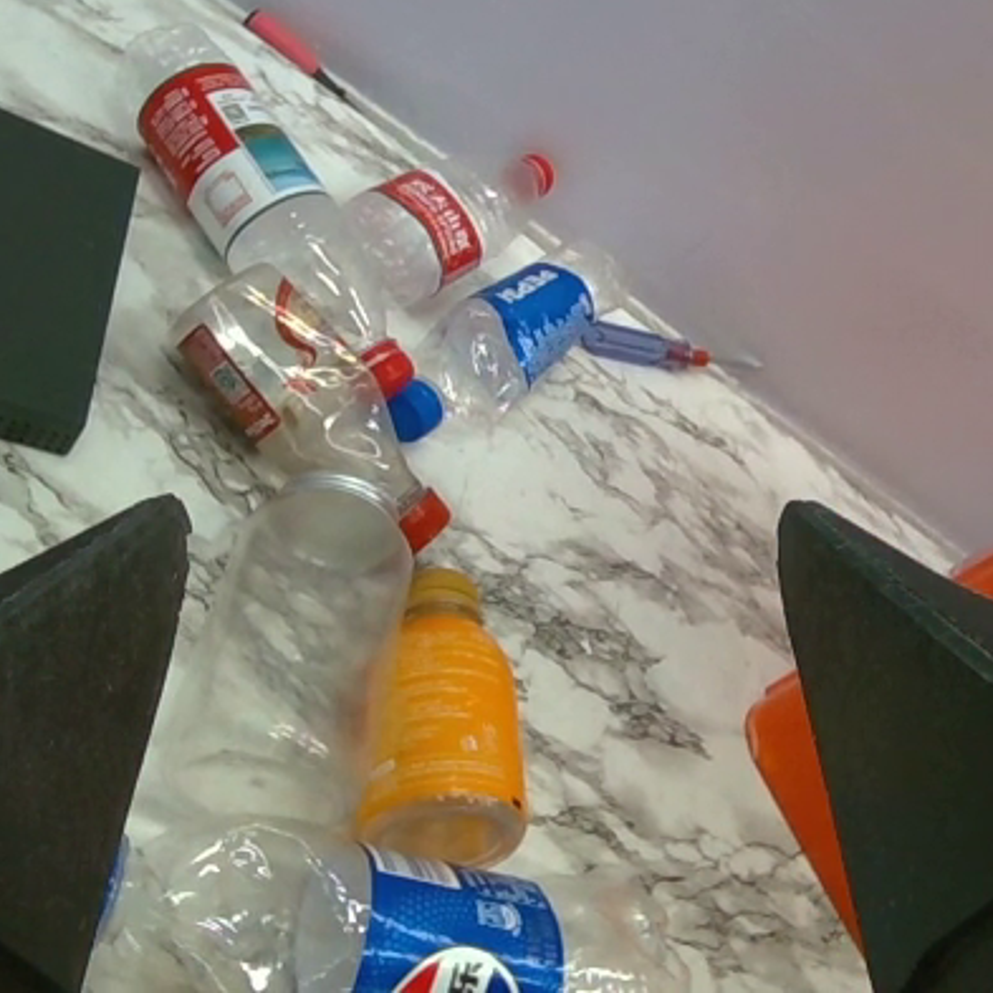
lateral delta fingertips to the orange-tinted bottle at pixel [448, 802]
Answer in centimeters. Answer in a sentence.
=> The left-right offset of the orange-tinted bottle at pixel [448, 802] with respect to the end effector is 2.1 centimeters left.
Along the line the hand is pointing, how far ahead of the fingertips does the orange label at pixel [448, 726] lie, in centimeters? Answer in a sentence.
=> Along where the gripper points, the separation between its tips and the orange label at pixel [448, 726] is 6.2 centimeters.
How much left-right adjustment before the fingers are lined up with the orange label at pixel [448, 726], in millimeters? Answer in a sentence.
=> To be in line with the orange label at pixel [448, 726], the fingertips should slide 22 millimeters left.
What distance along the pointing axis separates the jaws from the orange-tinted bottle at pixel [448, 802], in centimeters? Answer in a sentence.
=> In the gripper's forward direction, the gap from the tips to the orange-tinted bottle at pixel [448, 802] measures 3.5 centimeters.
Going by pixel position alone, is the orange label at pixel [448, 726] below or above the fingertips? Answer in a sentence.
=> In the image, the orange label at pixel [448, 726] is below the fingertips.
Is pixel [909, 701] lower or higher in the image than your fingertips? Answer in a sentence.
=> Pixel [909, 701] is lower in the image.
